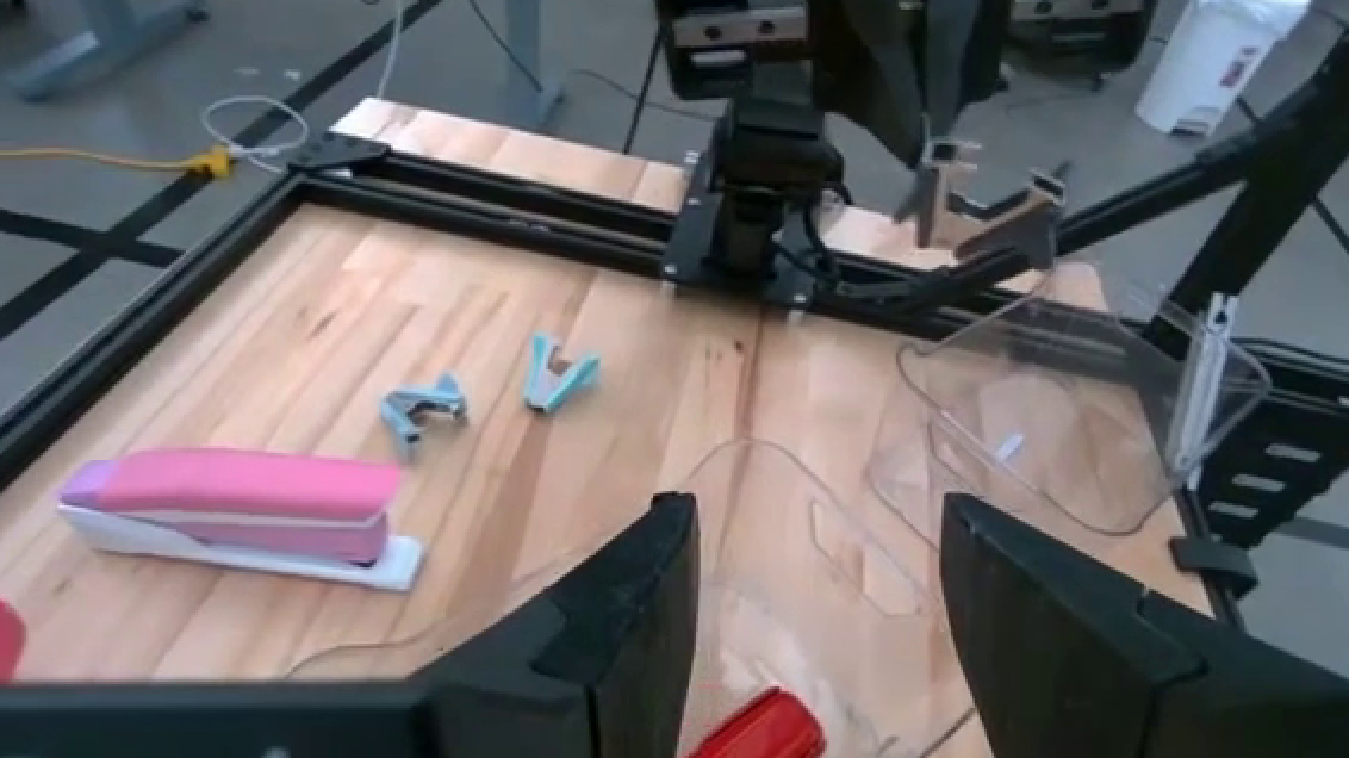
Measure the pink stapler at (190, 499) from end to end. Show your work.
True span ≈ 15.8 cm
Opposite edges: (67, 483), (388, 527)
Span in the image = sqrt((388 - 67)^2 + (527 - 483)^2) = 324 px
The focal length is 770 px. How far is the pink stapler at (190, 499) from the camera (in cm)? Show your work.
Distance from the camera = focal length * true span / span in the image = 770 * 15.8 / 324 = 37.5 cm
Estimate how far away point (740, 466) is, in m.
0.524
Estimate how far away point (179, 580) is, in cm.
39.8
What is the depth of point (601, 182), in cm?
72.1
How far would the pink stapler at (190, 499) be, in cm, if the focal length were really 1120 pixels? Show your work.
Distance from the camera = focal length * true span / span in the image = 1120 * 15.8 / 324 = 54.6 cm
